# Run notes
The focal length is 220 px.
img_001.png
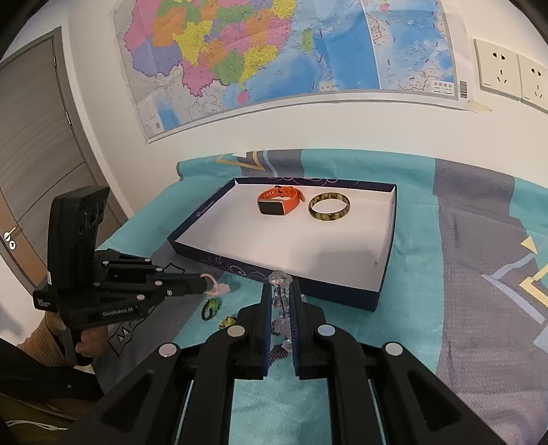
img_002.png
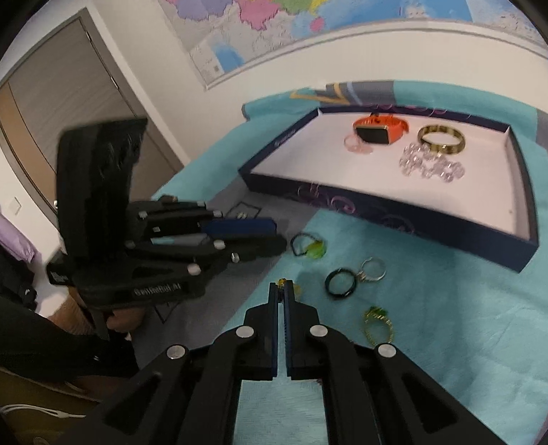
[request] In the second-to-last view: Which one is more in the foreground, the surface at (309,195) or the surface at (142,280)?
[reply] The surface at (142,280).
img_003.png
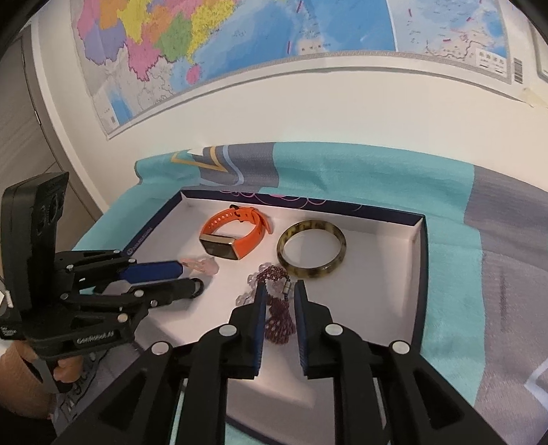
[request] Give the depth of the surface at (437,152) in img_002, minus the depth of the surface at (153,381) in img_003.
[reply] 0.132 meters.
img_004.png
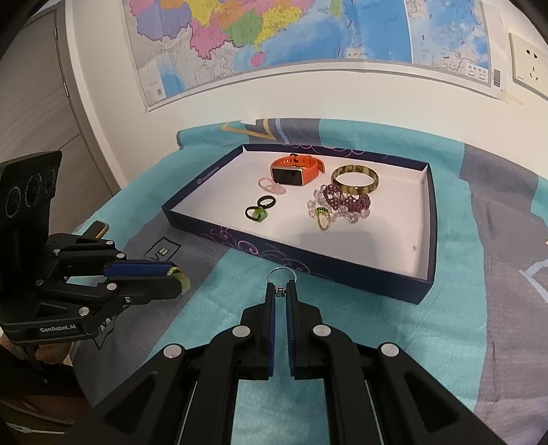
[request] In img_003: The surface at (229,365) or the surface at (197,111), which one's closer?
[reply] The surface at (229,365).
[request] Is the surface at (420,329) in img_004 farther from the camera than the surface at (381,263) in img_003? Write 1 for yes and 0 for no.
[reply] 0
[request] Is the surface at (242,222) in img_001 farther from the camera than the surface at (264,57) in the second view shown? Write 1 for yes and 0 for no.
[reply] 0
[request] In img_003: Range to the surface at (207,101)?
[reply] 0.295 meters.
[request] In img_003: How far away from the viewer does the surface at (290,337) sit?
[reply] 0.139 meters.
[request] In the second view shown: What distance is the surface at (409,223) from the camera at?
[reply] 0.132 meters.
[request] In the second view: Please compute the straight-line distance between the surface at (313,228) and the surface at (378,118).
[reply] 0.193 meters.
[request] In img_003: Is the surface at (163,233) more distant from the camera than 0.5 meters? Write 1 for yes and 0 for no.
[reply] 0
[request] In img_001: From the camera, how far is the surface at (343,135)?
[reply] 0.367 meters.
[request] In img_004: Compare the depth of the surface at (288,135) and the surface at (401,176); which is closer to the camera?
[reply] The surface at (401,176).
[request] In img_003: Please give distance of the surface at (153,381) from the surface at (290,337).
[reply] 0.112 meters.
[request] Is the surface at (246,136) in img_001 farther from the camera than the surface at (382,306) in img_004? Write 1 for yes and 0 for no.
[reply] 1
